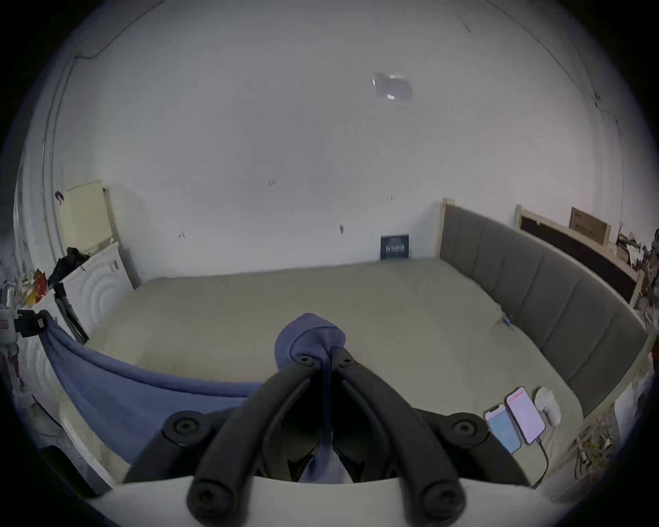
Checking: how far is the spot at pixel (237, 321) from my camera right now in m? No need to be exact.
~0.68 metres
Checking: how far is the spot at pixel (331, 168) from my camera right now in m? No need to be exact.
~0.92 metres
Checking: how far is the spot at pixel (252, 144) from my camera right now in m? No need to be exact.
~0.83 metres
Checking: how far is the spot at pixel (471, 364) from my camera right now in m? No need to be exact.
~0.41 metres
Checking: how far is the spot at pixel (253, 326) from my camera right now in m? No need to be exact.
~0.65 metres
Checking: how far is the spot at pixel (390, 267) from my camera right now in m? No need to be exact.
~1.00 metres
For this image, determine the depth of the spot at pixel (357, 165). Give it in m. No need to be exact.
~0.92 metres
